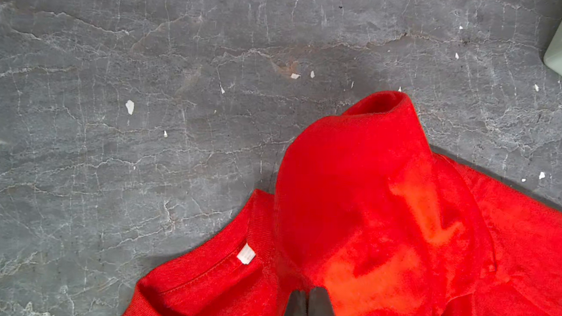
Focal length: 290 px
[request] If this photo were placed immediately to the left of another photo, would the bright red t-shirt at <504, 312> be closer to the join than to this photo's outer edge?
[reply] Yes
[request] Should the operator aim the camera further right or left to push the bright red t-shirt at <504, 312> out of the frame sooner?
[reply] Left
